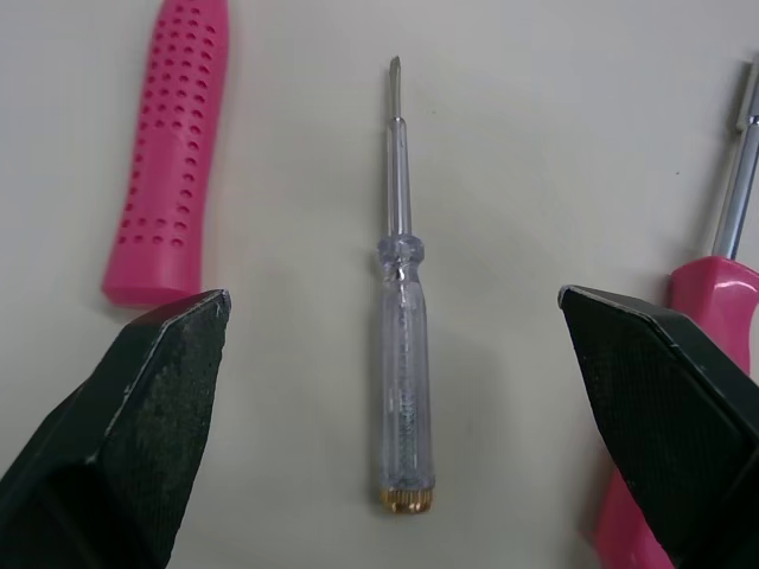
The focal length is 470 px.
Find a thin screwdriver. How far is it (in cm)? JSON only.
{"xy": [407, 477], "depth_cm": 11.4}
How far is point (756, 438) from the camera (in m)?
0.053
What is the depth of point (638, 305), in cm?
7.6
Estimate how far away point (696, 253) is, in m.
0.136
